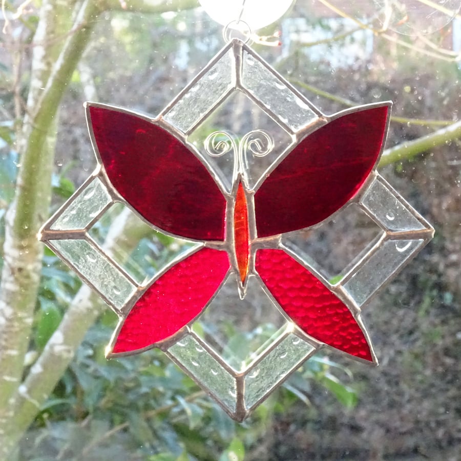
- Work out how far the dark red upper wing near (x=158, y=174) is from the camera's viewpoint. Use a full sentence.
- Seen from the camera, the dark red upper wing near (x=158, y=174) lies at a depth of 335 mm.
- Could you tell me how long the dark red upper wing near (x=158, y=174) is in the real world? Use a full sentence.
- Measured end to end, the dark red upper wing near (x=158, y=174) is approximately 80 mm.
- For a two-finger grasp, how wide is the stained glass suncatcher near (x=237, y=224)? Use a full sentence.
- The width across the stained glass suncatcher near (x=237, y=224) works out to 159 mm.
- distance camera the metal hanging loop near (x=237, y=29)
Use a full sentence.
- Relative to the camera, the metal hanging loop near (x=237, y=29) sits at a depth of 348 mm.
